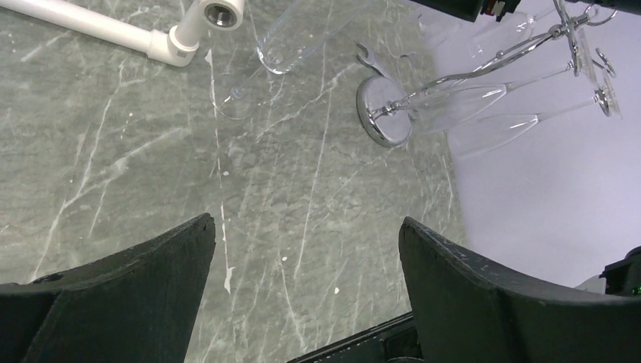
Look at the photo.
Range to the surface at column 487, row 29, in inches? 31.1 in
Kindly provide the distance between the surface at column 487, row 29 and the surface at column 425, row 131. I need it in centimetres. 30.9 cm
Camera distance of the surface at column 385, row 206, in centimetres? 61.5 cm
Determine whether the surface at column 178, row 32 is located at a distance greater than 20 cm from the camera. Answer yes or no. Yes
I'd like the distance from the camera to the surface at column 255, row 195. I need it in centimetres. 45.1 cm
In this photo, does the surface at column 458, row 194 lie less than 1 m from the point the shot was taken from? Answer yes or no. Yes
